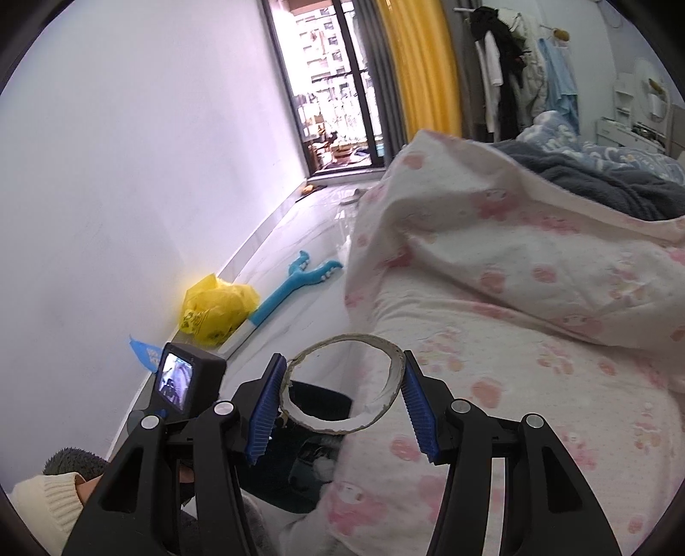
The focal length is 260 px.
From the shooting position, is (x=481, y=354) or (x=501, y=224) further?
(x=501, y=224)

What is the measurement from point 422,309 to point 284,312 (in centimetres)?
80.5

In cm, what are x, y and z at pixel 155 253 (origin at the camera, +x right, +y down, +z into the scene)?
(-72.8, -13.5, 83.4)

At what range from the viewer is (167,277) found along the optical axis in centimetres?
89.3

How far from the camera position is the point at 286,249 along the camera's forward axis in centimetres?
142.6

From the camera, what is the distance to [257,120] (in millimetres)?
1443

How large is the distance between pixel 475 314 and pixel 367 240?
179 mm

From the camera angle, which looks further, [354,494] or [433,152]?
[433,152]

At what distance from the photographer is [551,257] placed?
218 millimetres

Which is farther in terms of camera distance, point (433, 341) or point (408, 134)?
point (408, 134)

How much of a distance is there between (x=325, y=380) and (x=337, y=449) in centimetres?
23.9

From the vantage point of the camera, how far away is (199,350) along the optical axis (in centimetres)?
21.1

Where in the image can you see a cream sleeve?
(47, 501)

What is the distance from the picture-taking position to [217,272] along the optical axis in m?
1.196

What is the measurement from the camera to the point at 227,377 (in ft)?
2.718

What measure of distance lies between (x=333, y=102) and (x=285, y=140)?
1.210 metres

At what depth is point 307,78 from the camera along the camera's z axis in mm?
2052

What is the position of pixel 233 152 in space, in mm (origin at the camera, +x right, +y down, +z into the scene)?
(-614, -774, 1261)
